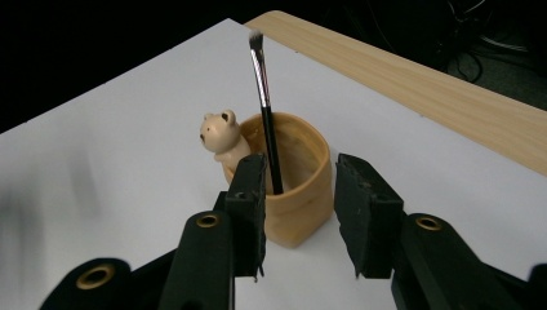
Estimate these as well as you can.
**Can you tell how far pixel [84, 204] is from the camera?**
11.7in

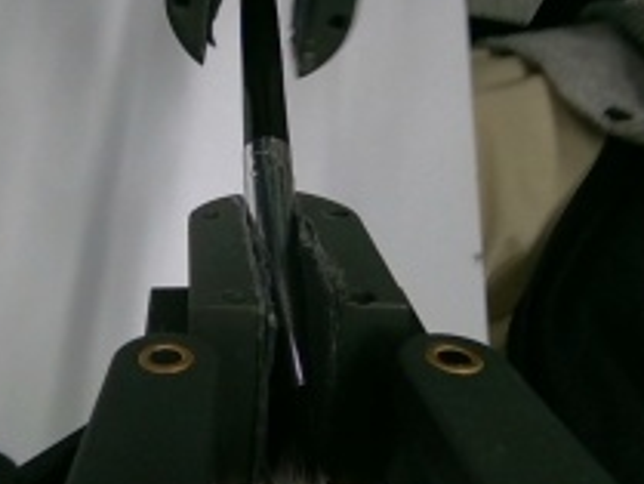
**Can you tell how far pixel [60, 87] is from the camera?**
7.7in

